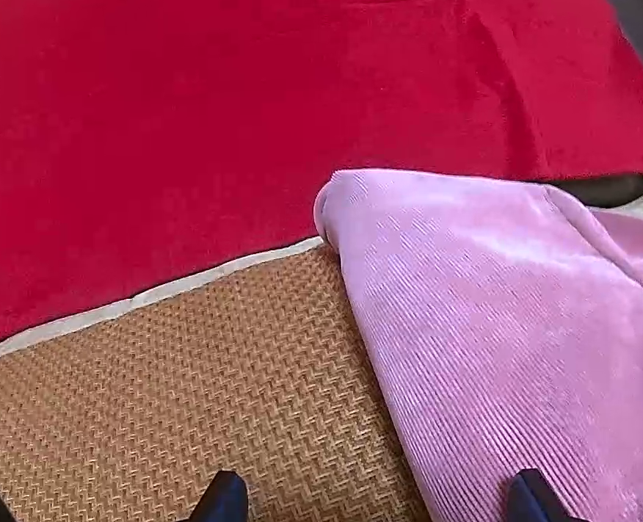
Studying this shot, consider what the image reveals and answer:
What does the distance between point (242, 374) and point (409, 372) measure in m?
0.132

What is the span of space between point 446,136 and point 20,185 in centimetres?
46.9

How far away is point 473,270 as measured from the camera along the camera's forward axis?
7.26 inches

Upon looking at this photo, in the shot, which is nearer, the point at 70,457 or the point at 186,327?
the point at 70,457

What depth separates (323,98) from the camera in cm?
45.9

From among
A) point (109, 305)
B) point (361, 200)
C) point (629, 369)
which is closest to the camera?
point (629, 369)

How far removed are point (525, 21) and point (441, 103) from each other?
0.206 m

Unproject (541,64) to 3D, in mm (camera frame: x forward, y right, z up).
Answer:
(484, 261, 265)

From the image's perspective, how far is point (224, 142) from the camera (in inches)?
17.64

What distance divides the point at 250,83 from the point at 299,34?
8.3cm

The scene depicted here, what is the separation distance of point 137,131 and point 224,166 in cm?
11.0

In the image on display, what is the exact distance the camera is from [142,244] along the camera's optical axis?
429 mm

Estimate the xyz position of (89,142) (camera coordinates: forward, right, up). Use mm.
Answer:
(437, -254, 142)

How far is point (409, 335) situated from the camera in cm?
17.1

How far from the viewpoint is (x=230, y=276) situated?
0.367 metres

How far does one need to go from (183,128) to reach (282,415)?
34.0cm

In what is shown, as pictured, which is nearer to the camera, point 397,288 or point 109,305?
point 397,288

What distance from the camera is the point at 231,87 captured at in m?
0.456

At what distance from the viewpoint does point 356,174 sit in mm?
272

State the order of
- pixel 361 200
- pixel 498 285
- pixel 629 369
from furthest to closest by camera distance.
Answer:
pixel 361 200 > pixel 498 285 > pixel 629 369

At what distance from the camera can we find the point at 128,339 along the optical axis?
1.070 ft

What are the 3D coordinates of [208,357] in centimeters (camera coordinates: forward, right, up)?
(28.3, -7.5, -6.1)

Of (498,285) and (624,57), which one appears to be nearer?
(498,285)
